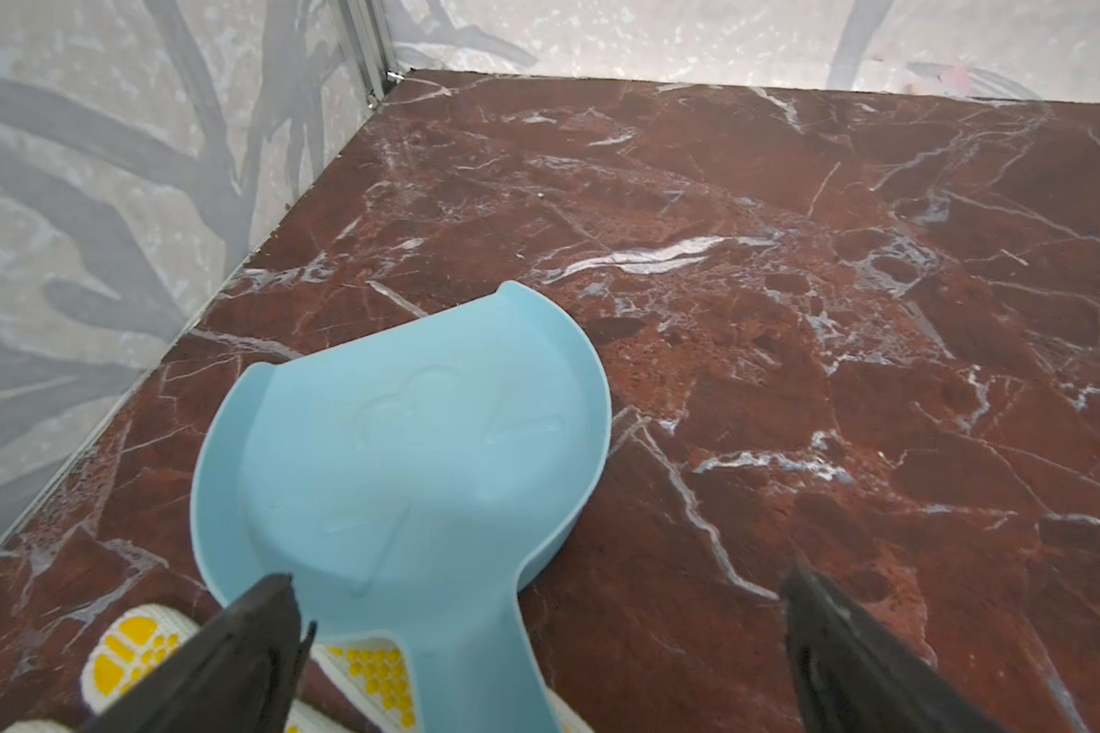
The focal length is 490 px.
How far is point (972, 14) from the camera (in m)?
0.332
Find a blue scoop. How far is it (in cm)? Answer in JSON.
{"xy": [404, 447], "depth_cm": 18.9}
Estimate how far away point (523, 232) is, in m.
0.274
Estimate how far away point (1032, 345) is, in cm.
20.9
